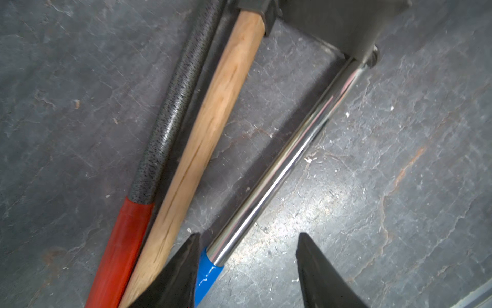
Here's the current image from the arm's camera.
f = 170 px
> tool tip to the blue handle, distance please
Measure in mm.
85 mm
